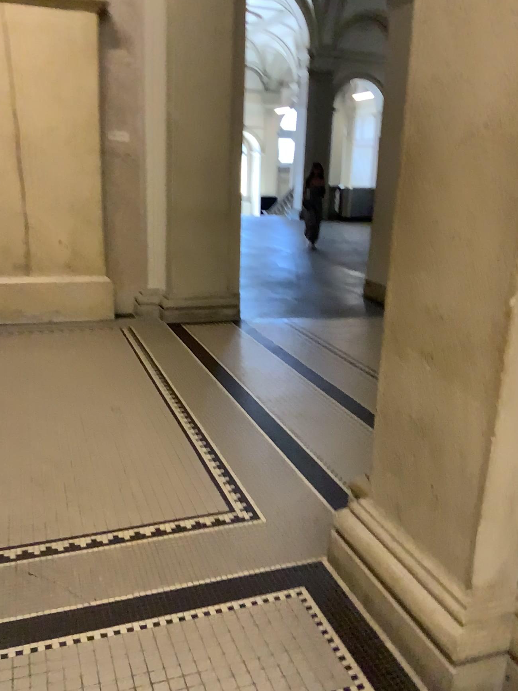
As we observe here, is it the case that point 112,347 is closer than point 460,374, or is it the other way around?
point 460,374

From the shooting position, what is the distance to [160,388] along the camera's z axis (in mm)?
4002

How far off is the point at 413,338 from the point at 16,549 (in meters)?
1.59

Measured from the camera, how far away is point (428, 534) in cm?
186

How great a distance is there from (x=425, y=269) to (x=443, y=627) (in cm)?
97

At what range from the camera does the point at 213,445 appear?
323 centimetres

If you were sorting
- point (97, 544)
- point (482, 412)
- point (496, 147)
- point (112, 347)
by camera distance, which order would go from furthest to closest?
point (112, 347)
point (97, 544)
point (482, 412)
point (496, 147)

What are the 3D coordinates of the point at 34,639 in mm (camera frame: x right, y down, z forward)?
(-658, 862, 1871)

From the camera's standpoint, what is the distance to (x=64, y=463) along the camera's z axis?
2975 millimetres

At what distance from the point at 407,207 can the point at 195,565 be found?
1.42 m

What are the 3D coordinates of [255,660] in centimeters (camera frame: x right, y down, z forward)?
(-1, 90, 182)

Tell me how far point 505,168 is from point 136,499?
1.95 meters

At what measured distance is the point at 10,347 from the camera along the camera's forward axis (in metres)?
4.78

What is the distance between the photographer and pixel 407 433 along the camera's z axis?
196 cm

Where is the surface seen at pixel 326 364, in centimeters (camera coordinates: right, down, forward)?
(48, 14, 452)

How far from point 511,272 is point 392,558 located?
0.97 metres

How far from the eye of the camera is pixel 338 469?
2.98 metres

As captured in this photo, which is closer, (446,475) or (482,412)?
(482,412)

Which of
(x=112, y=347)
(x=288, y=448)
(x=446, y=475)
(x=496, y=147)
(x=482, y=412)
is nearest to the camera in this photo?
(x=496, y=147)

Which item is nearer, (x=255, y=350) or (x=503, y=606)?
(x=503, y=606)

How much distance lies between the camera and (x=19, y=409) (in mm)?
3590

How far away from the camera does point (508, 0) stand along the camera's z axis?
145 centimetres

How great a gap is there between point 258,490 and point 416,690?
1.19m
